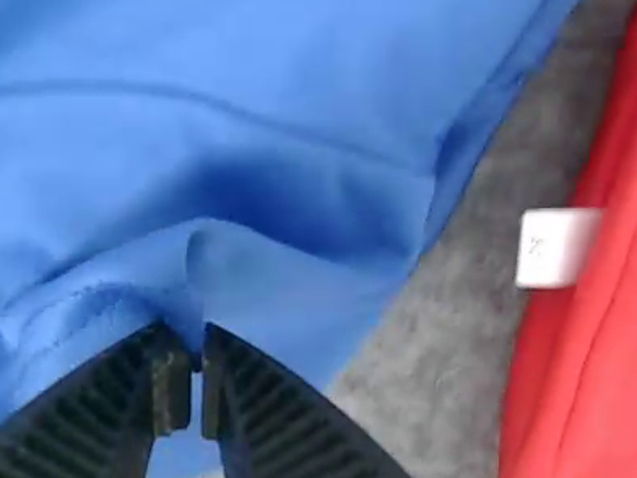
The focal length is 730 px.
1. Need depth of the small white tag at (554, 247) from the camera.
Relative to the camera, the small white tag at (554, 247) sits at a depth of 14.3 cm.
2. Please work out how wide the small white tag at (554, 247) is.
The breadth of the small white tag at (554, 247) is about 1.4 cm.
